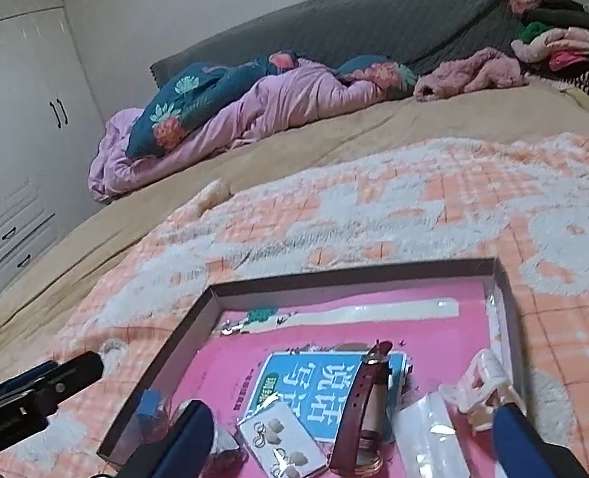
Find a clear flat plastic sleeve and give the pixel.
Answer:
(435,450)

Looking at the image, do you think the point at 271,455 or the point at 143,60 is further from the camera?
the point at 143,60

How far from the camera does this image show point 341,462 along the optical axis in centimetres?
19.1

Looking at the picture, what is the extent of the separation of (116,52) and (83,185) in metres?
1.01

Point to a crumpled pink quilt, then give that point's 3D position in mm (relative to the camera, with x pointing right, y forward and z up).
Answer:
(264,104), at (-135, 1499, 546)

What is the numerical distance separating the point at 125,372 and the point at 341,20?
1.99m

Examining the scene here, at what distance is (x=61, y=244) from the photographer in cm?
135.5

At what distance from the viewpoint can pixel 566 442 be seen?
0.16 meters

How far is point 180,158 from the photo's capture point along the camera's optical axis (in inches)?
61.72

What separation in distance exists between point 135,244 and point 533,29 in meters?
1.73

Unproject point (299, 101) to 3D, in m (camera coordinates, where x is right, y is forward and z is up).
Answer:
(0.007, 1.458, 0.545)

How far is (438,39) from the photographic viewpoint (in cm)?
168.2

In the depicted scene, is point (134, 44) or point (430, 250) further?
point (134, 44)

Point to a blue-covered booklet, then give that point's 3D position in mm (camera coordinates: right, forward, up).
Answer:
(307, 388), at (9, 284, -116)

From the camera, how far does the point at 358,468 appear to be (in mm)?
190

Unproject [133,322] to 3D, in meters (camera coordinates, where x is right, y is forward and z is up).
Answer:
(-0.210, 0.458, -0.099)

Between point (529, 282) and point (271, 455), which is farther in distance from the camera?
point (529, 282)

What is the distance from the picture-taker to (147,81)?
248.7cm

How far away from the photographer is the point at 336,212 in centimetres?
59.4

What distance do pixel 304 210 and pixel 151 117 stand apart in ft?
3.80

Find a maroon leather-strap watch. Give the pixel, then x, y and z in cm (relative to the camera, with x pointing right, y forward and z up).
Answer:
(365, 418), at (4.4, 22.3, -11.4)
